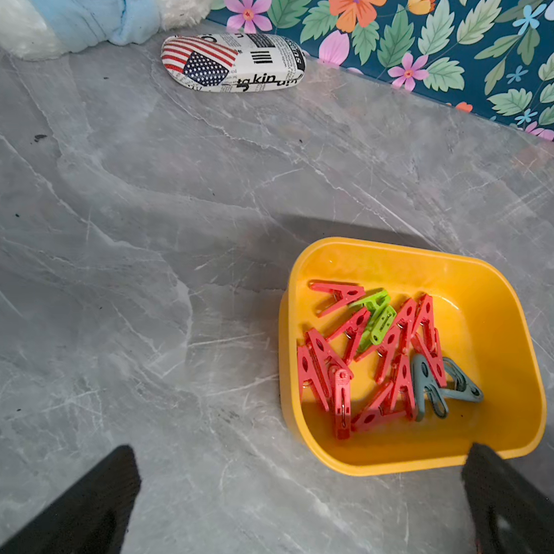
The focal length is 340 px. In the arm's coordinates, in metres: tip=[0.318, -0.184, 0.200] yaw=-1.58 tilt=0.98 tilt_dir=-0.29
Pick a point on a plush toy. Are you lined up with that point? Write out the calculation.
Plush toy: pixel (47, 11)
Where the gripper would land, going straight down: (213, 451)
Offset right in the picture ≈ -0.170 m
Offset up in the picture ≈ 0.286 m
Picture right, in the arm's axes = (cos(yaw), sin(yaw)) = (cos(-1.58), sin(-1.58)) = (-0.009, -1.000)
Picture up, in the arm's axes = (-sin(yaw), cos(yaw)) = (1.000, -0.009)
Move = offset right × picture right + offset up × picture up = -0.170 × (-0.009, -1.000) + 0.286 × (1.000, -0.009) = (0.288, 0.167) m
Goal = tip + move = (0.318, -0.184) + (0.288, 0.167) = (0.606, -0.017) m
Distance to move = √(0.288² + 0.167²) = 0.333 m
Lined up (within 0.02 m)? 0.333 ≥ 0.02, so no
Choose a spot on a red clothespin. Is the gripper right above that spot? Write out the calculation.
Red clothespin: pixel (348, 292)
Where the gripper would land, going straight down: (213, 451)
Offset right in the picture ≈ 0.113 m
Offset up in the picture ≈ 0.131 m
Picture right, in the arm's axes = (cos(yaw), sin(yaw)) = (cos(-1.58), sin(-1.58)) = (-0.009, -1.000)
Picture up, in the arm's axes = (-sin(yaw), cos(yaw)) = (1.000, -0.009)
Move = offset right × picture right + offset up × picture up = 0.113 × (-0.009, -1.000) + 0.131 × (1.000, -0.009) = (0.130, -0.114) m
Goal = tip + move = (0.318, -0.184) + (0.130, -0.114) = (0.448, -0.298) m
Distance to move = √(0.130² + (-0.114)²) = 0.173 m
Lined up (within 0.02 m)? 0.173 ≥ 0.02, so no
